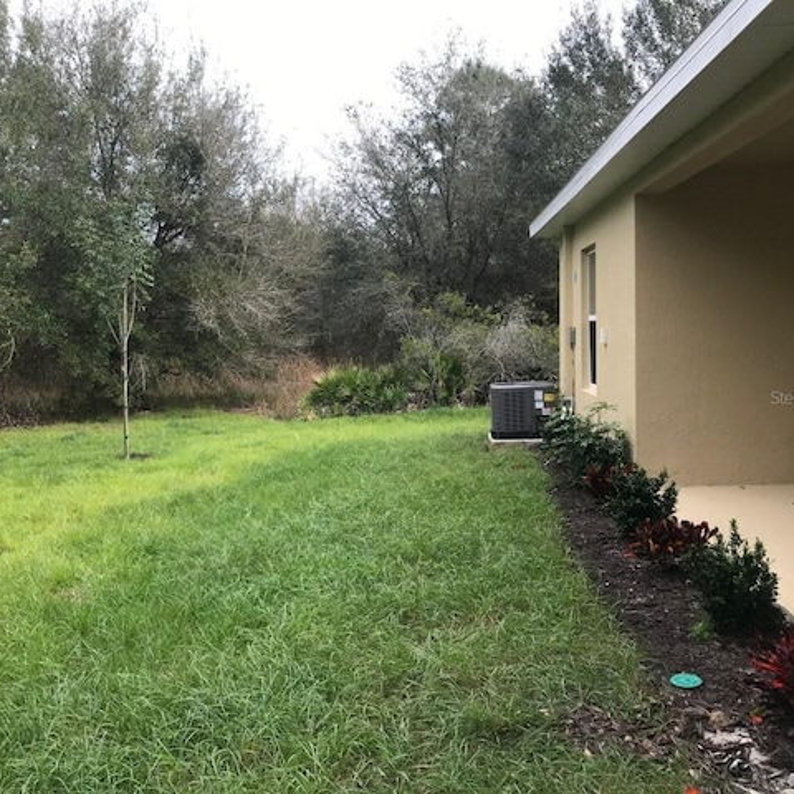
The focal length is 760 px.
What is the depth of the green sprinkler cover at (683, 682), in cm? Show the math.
Edge pixels: (669, 680), (703, 680)
Actual size ≈ 12.2 cm
Size in pixels = 703 − 669 = 34 px
Depth = focal length × actual size ÷ size in pixels = 760 × 12.2 ÷ 34 = 272.7 cm
